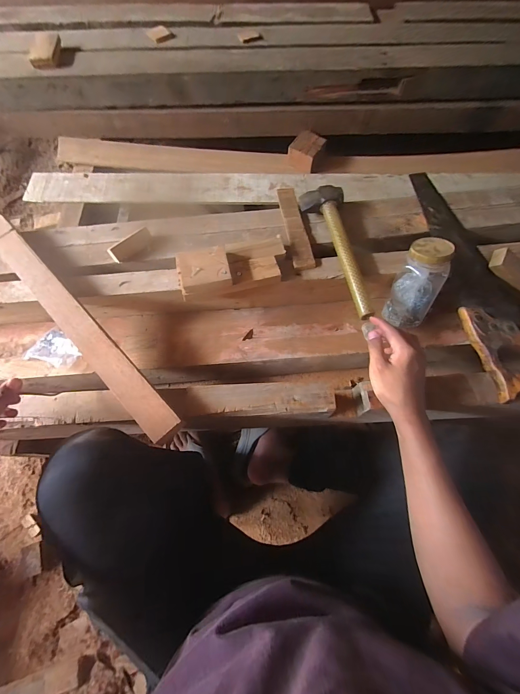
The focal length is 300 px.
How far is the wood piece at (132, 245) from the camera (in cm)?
57.1
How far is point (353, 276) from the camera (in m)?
0.543
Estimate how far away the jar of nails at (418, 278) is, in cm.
53.2
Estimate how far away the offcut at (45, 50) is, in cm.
79.5
